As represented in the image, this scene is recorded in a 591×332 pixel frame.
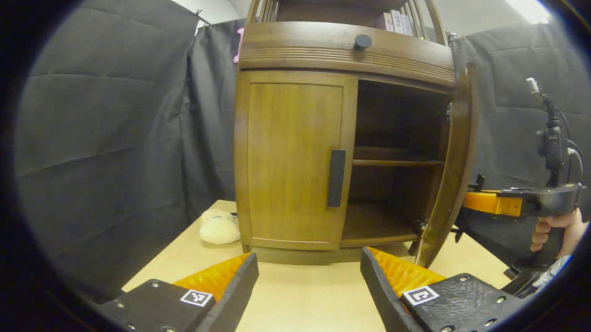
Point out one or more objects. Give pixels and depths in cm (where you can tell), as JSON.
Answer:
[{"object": "cream plush", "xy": [219, 228], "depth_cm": 61.7}, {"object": "shoe cabinet", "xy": [340, 112], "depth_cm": 44.4}, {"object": "pale wooden table", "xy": [303, 305]}]

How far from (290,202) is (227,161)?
827 millimetres

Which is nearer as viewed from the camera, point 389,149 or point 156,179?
point 389,149

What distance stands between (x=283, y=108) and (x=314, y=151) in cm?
13.7

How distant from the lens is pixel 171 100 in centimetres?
102.4

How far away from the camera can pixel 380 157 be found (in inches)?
20.80

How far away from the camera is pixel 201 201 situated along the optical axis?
3.994 feet

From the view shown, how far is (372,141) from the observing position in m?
0.823

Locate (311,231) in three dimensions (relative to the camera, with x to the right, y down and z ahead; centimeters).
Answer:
(4.4, 21.2, 53.2)

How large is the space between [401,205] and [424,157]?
0.297 metres

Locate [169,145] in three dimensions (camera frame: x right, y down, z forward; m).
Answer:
(-0.779, -0.128, 1.049)

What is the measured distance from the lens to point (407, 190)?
2.262 feet

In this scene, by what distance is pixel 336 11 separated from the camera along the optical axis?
61.1cm

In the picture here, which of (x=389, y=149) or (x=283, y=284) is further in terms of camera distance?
(x=389, y=149)

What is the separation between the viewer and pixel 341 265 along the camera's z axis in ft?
1.823

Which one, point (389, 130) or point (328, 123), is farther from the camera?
point (389, 130)

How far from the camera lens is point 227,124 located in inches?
45.74

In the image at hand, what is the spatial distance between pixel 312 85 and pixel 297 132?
0.433 ft
